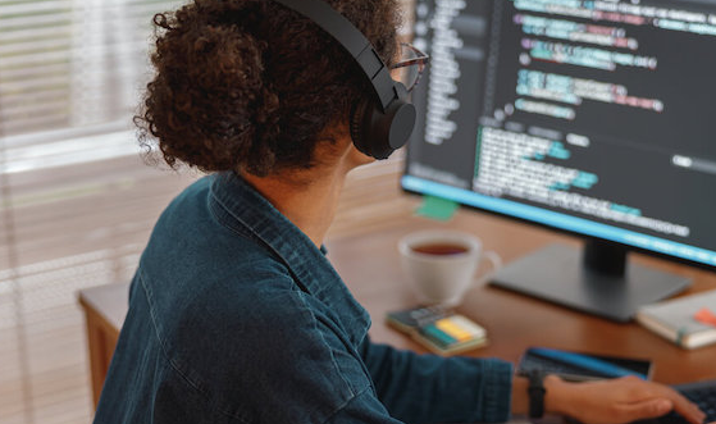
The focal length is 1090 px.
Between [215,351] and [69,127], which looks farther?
[69,127]

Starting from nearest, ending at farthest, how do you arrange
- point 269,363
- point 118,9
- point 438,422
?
1. point 269,363
2. point 438,422
3. point 118,9

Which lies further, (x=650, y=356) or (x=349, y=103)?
(x=650, y=356)

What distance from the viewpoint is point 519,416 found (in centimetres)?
132

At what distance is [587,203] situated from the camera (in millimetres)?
1554

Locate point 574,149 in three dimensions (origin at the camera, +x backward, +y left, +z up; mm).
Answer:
(-1543, -307, 89)

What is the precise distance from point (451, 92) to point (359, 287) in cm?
33

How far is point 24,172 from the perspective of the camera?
1.95 m

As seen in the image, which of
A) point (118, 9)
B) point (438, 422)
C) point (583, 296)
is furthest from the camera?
point (118, 9)

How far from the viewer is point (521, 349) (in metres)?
1.47

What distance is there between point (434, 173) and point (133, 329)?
27.8 inches

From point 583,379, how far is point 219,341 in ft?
1.96

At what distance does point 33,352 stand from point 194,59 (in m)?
1.28

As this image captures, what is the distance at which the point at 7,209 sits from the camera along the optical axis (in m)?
1.95

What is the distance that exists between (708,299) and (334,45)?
863mm

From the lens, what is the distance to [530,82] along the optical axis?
61.6 inches

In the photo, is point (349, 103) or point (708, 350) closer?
point (349, 103)

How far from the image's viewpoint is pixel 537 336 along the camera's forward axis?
4.95 ft

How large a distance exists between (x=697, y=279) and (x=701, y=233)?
22 cm

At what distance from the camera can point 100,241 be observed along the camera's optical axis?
6.77 feet

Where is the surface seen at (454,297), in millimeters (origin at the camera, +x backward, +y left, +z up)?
(-1588, -140, -125)

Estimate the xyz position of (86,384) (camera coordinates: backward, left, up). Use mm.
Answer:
(-2138, 527, -336)

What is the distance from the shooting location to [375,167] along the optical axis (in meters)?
2.35
